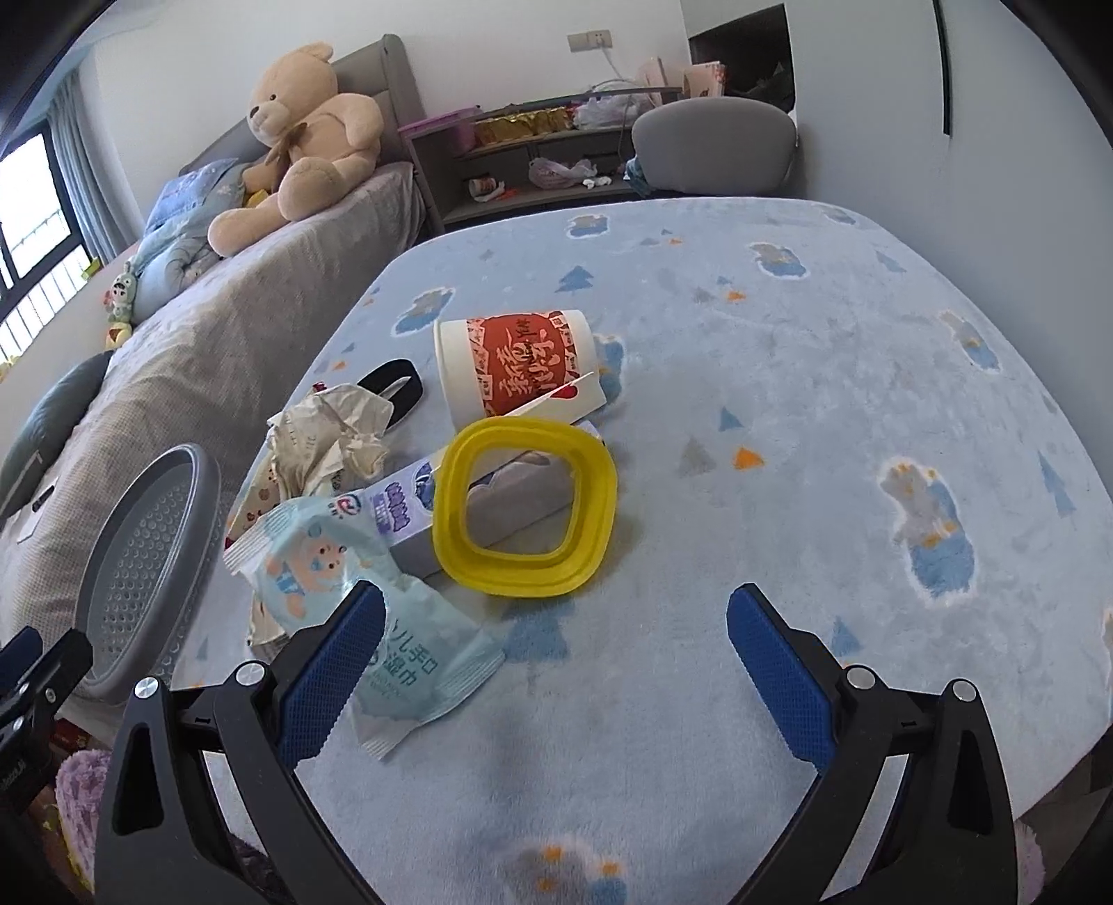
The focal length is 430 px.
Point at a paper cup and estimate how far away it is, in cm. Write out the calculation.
Location: (500, 363)
Edge pixels: (440, 377), (594, 348)
Span in pixels = sqrt((594 - 440)**2 + (377 - 348)**2) = 157 px
True span ~ 8.0 cm
Distance = focal length * true span / span in pixels = 430 * 8.0 / 157 = 21.9 cm
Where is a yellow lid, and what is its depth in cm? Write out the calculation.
Location: (554, 573)
Edge pixels: (435, 496), (613, 519)
Span in pixels = sqrt((613 - 435)**2 + (519 - 496)**2) = 179 px
True span ~ 7.3 cm
Distance = focal length * true span / span in pixels = 430 * 7.3 / 179 = 17.5 cm
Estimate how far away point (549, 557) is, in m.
0.186
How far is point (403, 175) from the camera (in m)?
1.199
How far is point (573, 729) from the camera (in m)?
0.140
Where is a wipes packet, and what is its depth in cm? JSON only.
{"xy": [307, 554], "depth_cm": 14.4}
